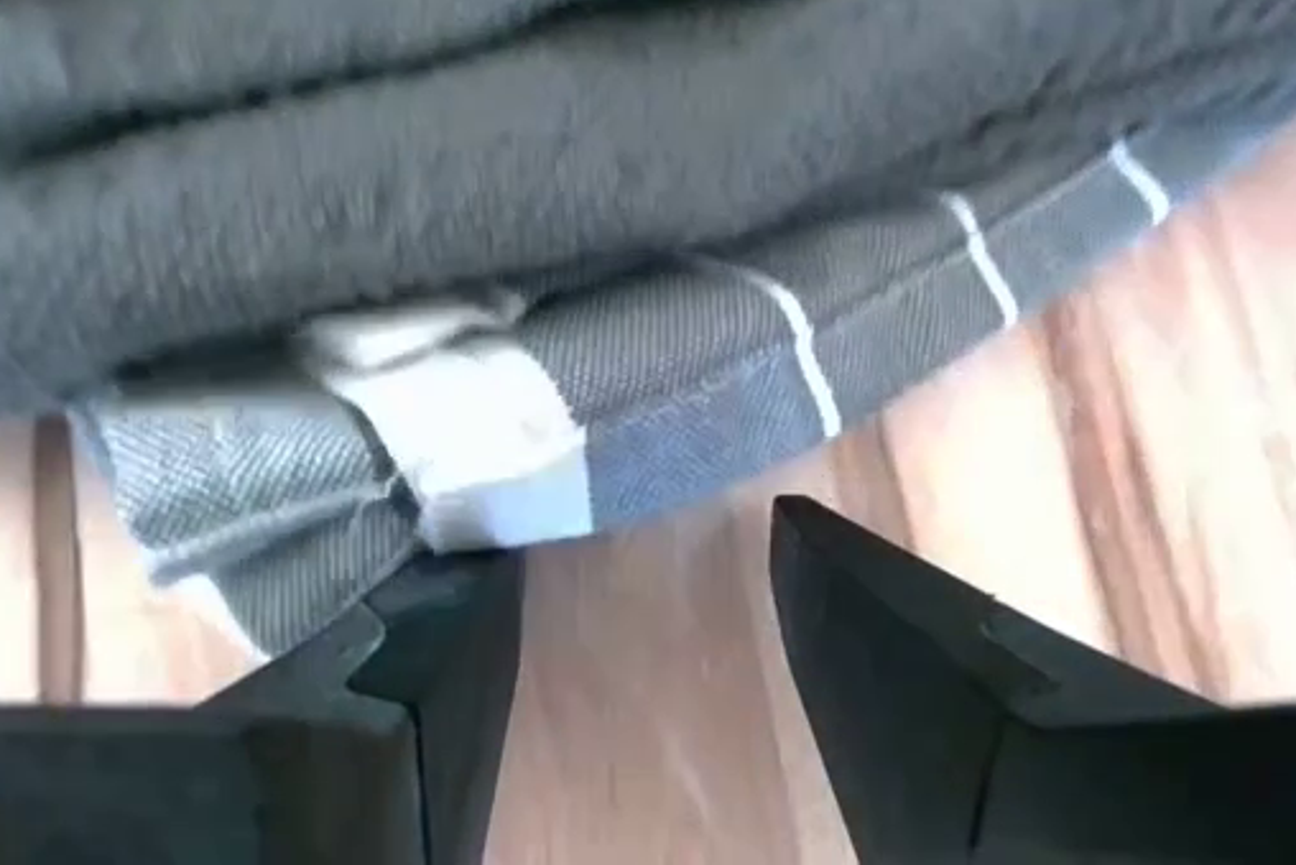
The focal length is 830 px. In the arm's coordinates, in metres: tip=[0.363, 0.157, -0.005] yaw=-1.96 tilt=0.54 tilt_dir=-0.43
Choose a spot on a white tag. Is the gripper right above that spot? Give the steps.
White tag: pixel (488, 458)
Where the gripper would land: (656, 550)
Gap right in the picture ≈ -0.021 m
Gap up in the picture ≈ 0.009 m
Picture right, in the arm's axes = (cos(yaw), sin(yaw)) = (cos(-1.96), sin(-1.96)) = (-0.379, -0.925)
Picture up, in the arm's axes = (-sin(yaw), cos(yaw)) = (0.925, -0.379)
Move = gap right × picture right + gap up × picture up = -0.021 × (-0.379, -0.925) + 0.009 × (0.925, -0.379) = (0.016, 0.016) m
Target = tip + move = (0.363, 0.157) + (0.016, 0.016) = (0.379, 0.173) m
Distance to move = √(0.016² + 0.016²) = 0.023 m
Lined up (within 0.02 m)? 0.023 ≥ 0.02, so no
